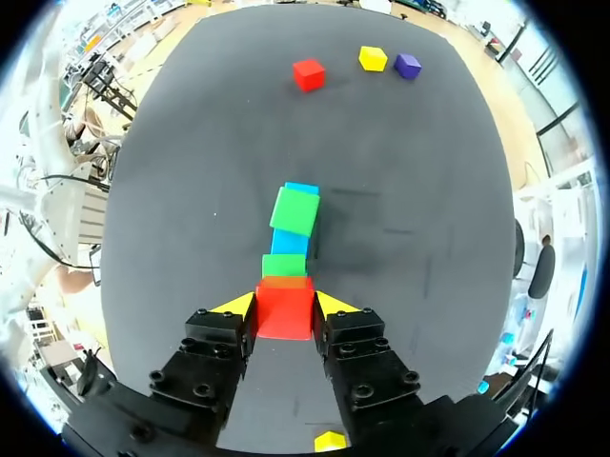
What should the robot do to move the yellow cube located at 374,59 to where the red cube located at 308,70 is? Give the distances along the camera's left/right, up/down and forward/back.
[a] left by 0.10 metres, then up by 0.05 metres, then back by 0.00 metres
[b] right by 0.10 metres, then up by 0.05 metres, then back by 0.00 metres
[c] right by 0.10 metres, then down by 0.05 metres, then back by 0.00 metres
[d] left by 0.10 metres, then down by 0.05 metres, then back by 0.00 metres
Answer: d
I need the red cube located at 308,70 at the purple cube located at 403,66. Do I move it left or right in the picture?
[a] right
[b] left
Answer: a
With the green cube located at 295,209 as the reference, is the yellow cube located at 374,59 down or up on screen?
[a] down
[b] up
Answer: b
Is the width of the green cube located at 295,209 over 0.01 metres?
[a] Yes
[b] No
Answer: a
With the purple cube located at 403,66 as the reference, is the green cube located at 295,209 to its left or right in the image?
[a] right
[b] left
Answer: b
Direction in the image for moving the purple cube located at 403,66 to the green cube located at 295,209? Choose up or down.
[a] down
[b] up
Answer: a
